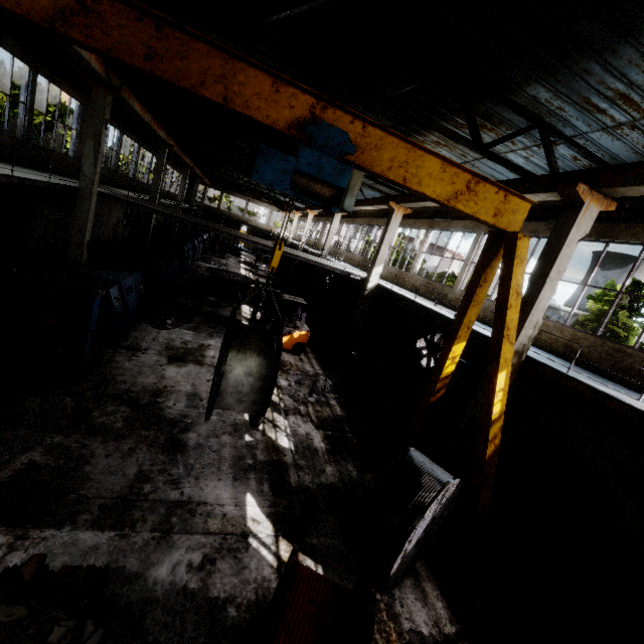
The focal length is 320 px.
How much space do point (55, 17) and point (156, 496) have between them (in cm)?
707

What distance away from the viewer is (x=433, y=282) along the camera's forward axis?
16125mm

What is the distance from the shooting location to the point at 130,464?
606 centimetres

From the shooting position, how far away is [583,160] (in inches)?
363

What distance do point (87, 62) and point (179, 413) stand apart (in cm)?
1097

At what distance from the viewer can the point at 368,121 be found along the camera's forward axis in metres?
5.23

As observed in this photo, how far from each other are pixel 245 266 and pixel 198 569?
1311 inches

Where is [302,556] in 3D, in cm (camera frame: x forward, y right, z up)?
(542, -33, -396)

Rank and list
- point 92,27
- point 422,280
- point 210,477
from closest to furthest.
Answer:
point 92,27 < point 210,477 < point 422,280

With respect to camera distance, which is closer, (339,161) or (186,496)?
(339,161)

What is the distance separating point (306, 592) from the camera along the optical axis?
10.1 ft

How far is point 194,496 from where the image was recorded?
5855 mm

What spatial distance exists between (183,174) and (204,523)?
31.7 m

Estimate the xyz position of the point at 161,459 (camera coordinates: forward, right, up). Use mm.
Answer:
(6414, -3197, -2736)

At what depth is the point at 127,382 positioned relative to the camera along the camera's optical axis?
8438 mm

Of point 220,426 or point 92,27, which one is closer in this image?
point 92,27

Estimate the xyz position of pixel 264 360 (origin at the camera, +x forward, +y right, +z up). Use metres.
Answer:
(5.46, -0.98, -0.66)

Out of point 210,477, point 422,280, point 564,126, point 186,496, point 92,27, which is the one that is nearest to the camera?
point 92,27

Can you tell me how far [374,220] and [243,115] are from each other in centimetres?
2130

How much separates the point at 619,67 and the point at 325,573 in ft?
33.6

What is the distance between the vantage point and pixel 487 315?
12.4 metres

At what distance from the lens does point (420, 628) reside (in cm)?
494

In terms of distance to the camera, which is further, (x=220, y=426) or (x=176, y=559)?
(x=220, y=426)
